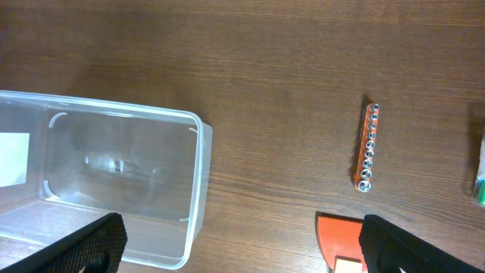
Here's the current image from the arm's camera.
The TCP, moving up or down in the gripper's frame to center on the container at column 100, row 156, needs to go 13 centimeters down.
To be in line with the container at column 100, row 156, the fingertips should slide 23 centimeters to the left.
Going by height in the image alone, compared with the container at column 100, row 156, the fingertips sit lower.
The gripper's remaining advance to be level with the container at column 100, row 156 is 28 centimeters.
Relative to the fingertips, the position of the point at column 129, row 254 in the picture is lower.
